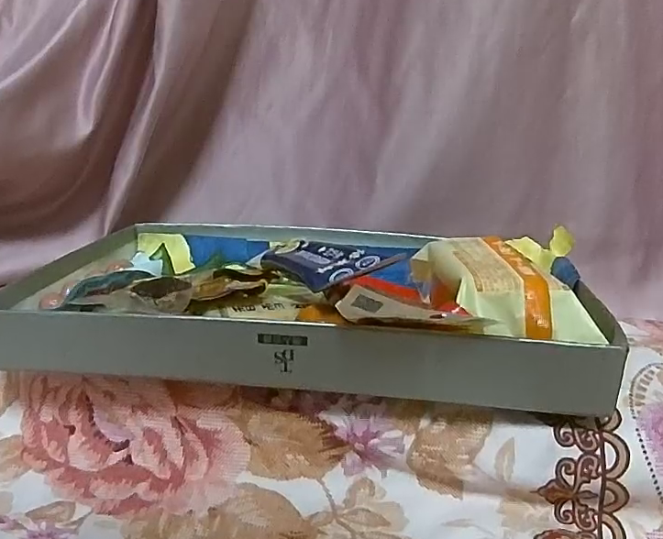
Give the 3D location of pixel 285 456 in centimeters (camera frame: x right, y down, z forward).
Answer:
(-2.4, 9.8, 34.6)

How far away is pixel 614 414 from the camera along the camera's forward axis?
12.75 inches

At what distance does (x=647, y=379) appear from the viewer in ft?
1.156

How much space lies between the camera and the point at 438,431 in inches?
12.95

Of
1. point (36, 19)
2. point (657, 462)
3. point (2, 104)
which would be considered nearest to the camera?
point (657, 462)

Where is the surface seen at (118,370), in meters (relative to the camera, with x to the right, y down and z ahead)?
(-0.109, 0.050, 0.334)

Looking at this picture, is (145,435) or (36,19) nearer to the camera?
(145,435)

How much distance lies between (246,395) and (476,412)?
0.120 meters

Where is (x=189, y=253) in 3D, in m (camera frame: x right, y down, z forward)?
(-0.119, -0.015, 0.568)

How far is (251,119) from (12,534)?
48.6 cm

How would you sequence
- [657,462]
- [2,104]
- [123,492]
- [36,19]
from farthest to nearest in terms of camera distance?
[36,19] → [2,104] → [123,492] → [657,462]

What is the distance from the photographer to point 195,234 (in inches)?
22.43

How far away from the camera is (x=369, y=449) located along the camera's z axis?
336mm

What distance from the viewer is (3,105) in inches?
19.39

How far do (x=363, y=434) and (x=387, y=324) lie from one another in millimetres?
63

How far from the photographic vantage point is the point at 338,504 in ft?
1.072

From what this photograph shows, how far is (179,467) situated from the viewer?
1.140ft

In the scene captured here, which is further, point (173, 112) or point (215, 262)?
point (173, 112)

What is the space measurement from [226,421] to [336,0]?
47.6cm

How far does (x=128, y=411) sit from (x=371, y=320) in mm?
153

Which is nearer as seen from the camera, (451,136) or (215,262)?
(215,262)

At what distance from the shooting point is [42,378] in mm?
379

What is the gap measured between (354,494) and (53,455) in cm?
17.6
